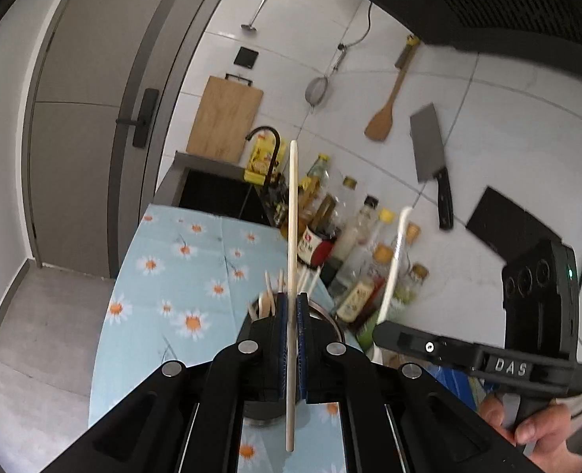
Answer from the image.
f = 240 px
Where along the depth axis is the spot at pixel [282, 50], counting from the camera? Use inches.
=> It's 33.6in away.
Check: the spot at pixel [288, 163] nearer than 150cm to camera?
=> yes
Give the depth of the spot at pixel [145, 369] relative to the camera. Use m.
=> The depth is 0.252m.
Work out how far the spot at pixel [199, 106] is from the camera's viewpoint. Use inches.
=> Approximately 35.0in.
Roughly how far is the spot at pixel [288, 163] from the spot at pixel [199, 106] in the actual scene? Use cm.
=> Straight line: 49.6cm.
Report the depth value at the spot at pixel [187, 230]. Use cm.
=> 58.0cm from the camera.
